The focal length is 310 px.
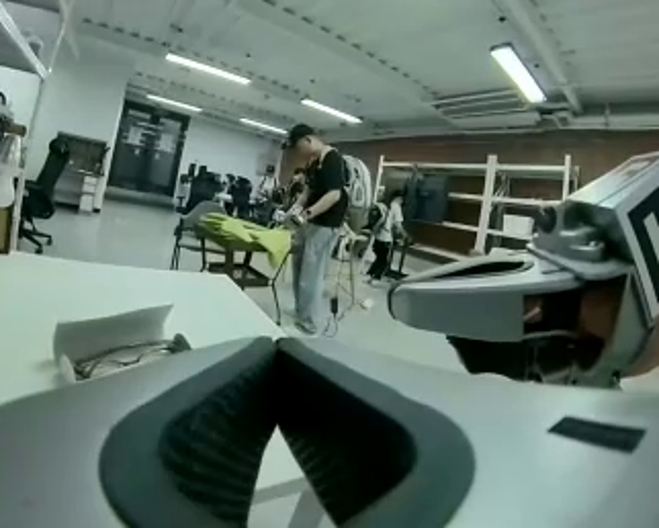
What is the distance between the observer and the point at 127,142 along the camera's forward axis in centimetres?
371.1

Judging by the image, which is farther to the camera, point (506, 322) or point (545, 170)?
point (545, 170)

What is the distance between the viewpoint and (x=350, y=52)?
2.987 meters

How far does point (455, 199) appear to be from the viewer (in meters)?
4.449

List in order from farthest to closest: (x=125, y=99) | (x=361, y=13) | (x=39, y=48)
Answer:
(x=125, y=99), (x=361, y=13), (x=39, y=48)

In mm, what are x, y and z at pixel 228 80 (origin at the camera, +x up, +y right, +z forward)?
(2723, -1477, 3898)

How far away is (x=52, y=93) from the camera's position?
2.945m

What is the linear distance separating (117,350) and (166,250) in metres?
3.630

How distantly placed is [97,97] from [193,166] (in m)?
1.949

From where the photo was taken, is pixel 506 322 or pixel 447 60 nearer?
pixel 506 322

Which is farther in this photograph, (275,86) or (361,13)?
(275,86)

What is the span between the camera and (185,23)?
8.710ft

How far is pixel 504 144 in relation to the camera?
4153mm

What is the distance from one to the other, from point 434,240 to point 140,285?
450.0 cm

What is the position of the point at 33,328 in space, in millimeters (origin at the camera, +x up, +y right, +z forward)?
(-114, -384, 312)

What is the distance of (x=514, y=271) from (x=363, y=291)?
12.363 ft

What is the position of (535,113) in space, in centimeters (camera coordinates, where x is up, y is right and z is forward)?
(180.8, 283.5, 354.3)

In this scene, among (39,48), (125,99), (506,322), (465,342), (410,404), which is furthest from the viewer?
(125,99)

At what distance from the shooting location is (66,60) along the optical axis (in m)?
2.877

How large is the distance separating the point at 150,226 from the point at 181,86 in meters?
2.188

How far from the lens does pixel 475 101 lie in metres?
3.839

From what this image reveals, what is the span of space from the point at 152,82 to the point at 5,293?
4.673 m

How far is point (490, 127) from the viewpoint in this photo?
425.2cm
